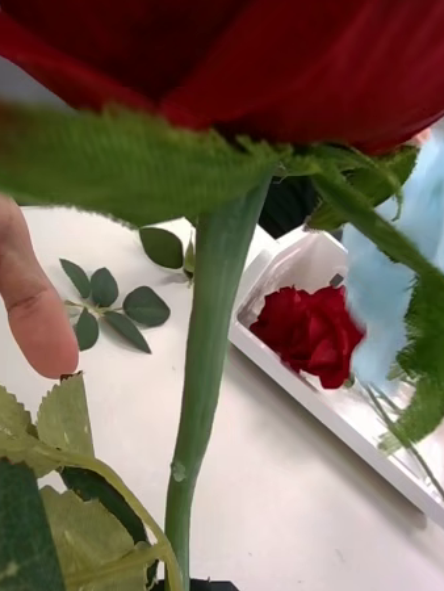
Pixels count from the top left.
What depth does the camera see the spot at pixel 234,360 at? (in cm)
About 58.5 cm from the camera.
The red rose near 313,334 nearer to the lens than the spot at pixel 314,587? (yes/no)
no
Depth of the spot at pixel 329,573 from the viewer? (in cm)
41.9 cm from the camera.
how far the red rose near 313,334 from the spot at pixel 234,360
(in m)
Best guess: 0.098 m.
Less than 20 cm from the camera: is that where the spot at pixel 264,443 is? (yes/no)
no
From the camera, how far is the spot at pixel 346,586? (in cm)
41.8 cm.
